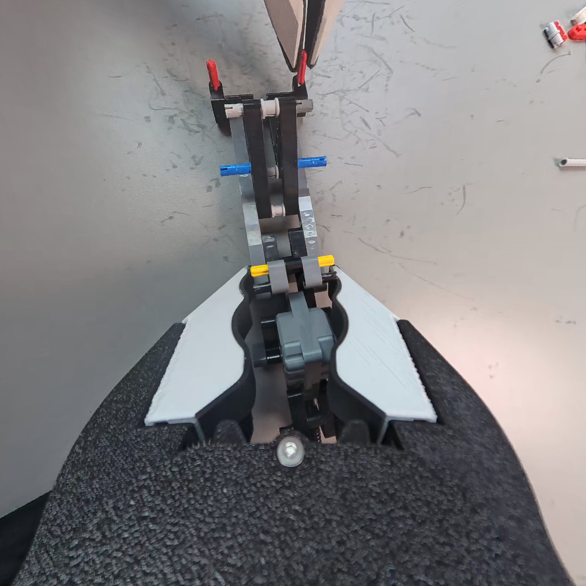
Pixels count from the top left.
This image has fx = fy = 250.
The Euclidean distance from the yellow axle at pixel [327, 261] to the spot at pixel [211, 151] measures 107mm.
The range from the camera to the yellow axle at pixel [327, 261] is 115mm.
Measured from the camera, the spot at pixel [212, 243] is 153mm away.
